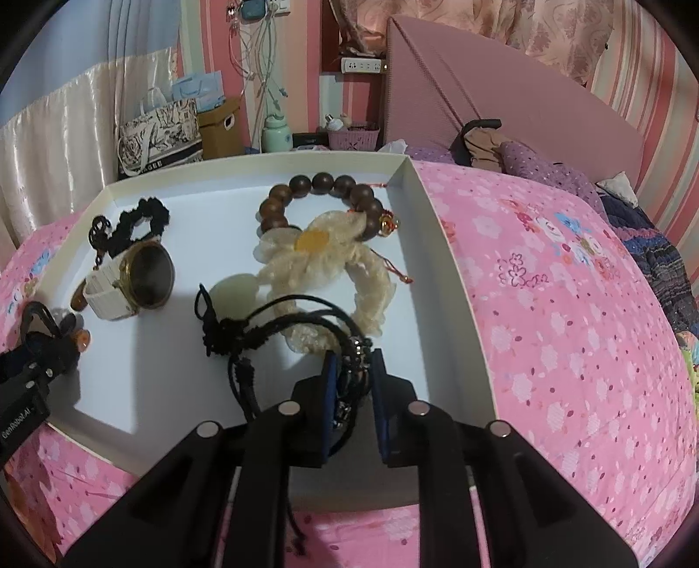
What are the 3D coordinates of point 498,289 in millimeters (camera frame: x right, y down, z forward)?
(100, 2, 162)

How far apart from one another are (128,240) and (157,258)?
0.073m

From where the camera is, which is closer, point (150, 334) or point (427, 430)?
point (427, 430)

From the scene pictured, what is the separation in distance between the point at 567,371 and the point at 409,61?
986 millimetres

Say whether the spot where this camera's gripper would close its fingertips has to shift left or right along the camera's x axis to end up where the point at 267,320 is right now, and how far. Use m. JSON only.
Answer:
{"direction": "left", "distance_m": 0.044}

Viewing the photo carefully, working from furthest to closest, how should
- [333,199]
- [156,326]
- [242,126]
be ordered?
[242,126] → [333,199] → [156,326]

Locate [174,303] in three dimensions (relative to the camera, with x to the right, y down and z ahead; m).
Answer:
(-0.116, 0.011, 0.151)

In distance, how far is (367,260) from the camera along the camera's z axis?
0.147 metres

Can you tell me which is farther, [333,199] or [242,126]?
[242,126]

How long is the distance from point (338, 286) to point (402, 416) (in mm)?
89

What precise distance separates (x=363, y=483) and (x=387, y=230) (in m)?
0.163

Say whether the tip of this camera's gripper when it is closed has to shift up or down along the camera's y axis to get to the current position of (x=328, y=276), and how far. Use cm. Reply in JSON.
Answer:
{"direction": "up", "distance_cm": 4.2}

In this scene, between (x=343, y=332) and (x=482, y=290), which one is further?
(x=482, y=290)

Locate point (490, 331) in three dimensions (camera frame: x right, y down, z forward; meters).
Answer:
(0.085, 0.027, 0.145)

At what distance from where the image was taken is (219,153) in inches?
28.29

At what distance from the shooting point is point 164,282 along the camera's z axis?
5.71 inches

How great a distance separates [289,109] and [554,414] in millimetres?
1130

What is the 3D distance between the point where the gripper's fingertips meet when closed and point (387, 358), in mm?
21

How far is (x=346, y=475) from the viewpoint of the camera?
10.1 cm

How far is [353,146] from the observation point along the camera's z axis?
2.983 ft

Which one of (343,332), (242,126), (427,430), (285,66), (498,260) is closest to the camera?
(427,430)

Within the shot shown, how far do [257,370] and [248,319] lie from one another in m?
0.027

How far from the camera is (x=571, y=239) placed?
0.205 metres

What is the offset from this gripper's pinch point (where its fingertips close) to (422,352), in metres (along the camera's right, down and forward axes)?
(0.038, -0.001, 0.012)

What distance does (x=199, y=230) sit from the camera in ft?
0.634

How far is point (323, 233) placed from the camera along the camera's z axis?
0.139 m

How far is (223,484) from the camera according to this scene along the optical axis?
5.2cm
